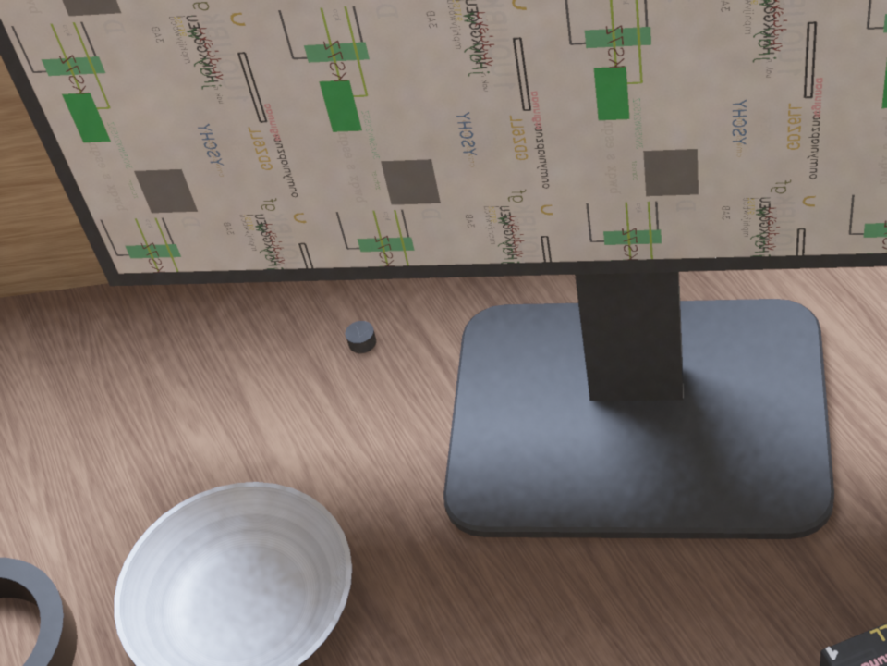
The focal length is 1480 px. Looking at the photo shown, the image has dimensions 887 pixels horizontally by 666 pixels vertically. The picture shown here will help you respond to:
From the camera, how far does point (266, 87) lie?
0.70 metres

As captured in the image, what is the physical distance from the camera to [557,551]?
0.83 meters

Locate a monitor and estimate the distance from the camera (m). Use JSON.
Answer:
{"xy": [510, 187], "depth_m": 0.739}

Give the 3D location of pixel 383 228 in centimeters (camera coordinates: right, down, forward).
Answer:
(-3.1, -5.4, 77.1)

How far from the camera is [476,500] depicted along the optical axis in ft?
2.79

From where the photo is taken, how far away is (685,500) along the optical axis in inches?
32.63

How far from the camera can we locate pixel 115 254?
0.81 metres

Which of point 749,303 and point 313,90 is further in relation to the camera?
point 749,303

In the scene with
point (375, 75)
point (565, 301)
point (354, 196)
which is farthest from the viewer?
point (565, 301)

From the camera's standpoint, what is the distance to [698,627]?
2.587 feet

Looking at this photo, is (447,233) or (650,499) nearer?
(447,233)

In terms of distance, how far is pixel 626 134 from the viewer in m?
0.70

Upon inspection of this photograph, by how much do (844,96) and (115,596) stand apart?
0.47 m

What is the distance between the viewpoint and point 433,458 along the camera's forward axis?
886mm

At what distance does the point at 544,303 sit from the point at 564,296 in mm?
20

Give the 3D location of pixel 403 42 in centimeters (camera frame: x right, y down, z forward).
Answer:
(-1.8, -13.2, 67.5)

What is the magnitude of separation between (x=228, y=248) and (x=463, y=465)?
19.1 centimetres

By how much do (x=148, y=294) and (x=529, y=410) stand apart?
291 mm
